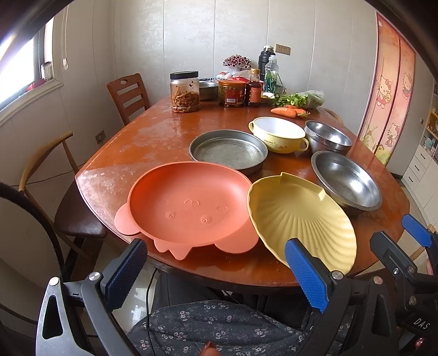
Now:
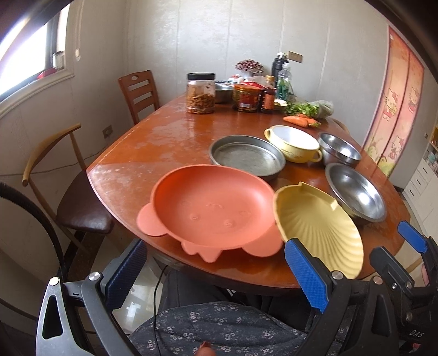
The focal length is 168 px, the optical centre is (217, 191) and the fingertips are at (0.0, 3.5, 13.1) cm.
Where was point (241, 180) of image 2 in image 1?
[218, 174]
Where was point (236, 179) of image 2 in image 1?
[214, 174]
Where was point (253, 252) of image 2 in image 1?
[225, 248]
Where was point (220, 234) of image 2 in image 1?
[195, 231]
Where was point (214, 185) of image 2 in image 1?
[191, 182]
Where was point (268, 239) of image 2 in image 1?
[245, 234]
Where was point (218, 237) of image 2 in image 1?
[193, 234]
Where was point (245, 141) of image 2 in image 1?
[228, 136]
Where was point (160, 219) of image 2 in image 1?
[134, 218]
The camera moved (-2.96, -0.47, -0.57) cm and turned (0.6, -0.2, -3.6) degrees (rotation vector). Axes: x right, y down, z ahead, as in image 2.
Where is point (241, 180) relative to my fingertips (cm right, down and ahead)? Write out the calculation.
In image 1: (218, 174)
Lens distortion: small
Without the rotation = (218, 174) rotated by (-0.6, 0.2, 3.6) degrees = (220, 176)
Shift in x = 220 - 241 = -21 px
Pixels from centre = 220 - 217 = 3 px
Depth = (focal length * move right - pixels from centre * move ahead) / shift = (168 * (-2.96) - 3 * (-0.57)) / (-21) = (-497.28 - (-1.71)) / (-21) = -495.57 / (-21) = 23.6 cm
Right of the camera = (x - centre x) * depth / focal length = (241 - 217) * 23.6 / 168 = 3.4 cm
Down from the camera = (y - centre y) * depth / focal length = (180 - 191) * 23.6 / 168 = -1.5 cm
From the fingertips = (right, down, depth) - fingertips = (3.4, -1.5, 23.6) - (0.0, 3.5, 13.1) = (3.4, -5.0, 10.5) cm
Would closing now pinch that exact spot? no
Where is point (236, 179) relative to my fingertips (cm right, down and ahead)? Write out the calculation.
In image 1: (214, 174)
Lens distortion: small
Without the rotation = (214, 174) rotated by (-0.6, 0.2, 3.6) degrees = (216, 176)
Shift in x = 216 - 236 = -20 px
Pixels from centre = 216 - 217 = -1 px
Depth = (focal length * move right - pixels from centre * move ahead) / shift = (168 * (-2.96) - (-1) * (-0.57)) / (-20) = (-497.28 - 0.57) / (-20) = -497.85 / (-20) = 24.9 cm
Right of the camera = (x - centre x) * depth / focal length = (236 - 217) * 24.9 / 168 = 2.8 cm
Down from the camera = (y - centre y) * depth / focal length = (179 - 191) * 24.9 / 168 = -1.8 cm
From the fingertips = (right, down, depth) - fingertips = (2.8, -1.8, 24.9) - (0.0, 3.5, 13.1) = (2.8, -5.3, 11.8) cm
Would closing now pinch that exact spot? no
